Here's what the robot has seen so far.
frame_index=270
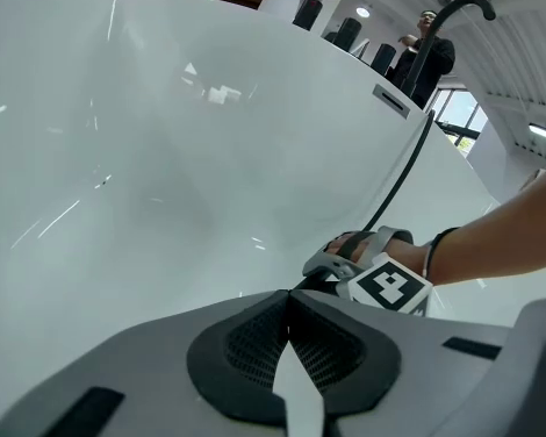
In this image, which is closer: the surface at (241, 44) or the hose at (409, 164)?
Should be the surface at (241, 44).
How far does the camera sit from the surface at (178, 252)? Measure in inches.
Estimated at 15.2 in.
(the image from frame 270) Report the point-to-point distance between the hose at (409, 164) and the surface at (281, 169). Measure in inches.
Roughly 12.7 in in a straight line.
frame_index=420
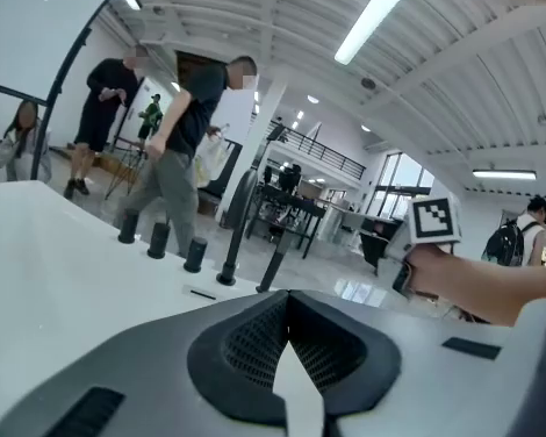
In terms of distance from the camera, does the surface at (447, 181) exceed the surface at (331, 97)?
Yep
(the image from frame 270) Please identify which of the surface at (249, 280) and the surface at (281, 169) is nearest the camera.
The surface at (281, 169), I think.
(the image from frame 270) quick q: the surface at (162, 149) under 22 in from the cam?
Yep
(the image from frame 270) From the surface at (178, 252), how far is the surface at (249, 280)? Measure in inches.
roughly 7.3 in
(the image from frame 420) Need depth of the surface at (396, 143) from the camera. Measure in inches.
Roughly 112.7 in.
